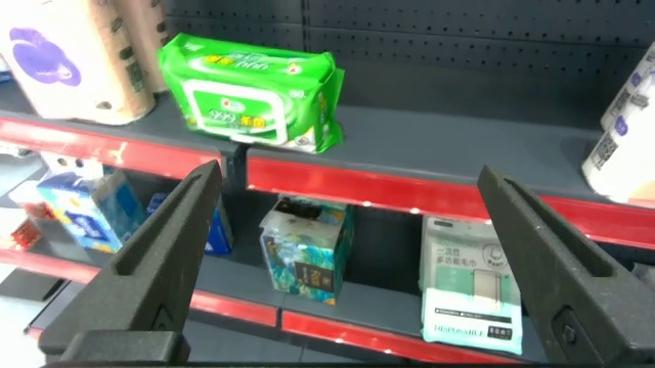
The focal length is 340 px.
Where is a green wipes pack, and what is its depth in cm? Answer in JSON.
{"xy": [251, 92], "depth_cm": 34.8}
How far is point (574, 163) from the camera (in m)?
0.39
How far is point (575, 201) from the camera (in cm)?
34.6
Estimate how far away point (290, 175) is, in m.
0.40
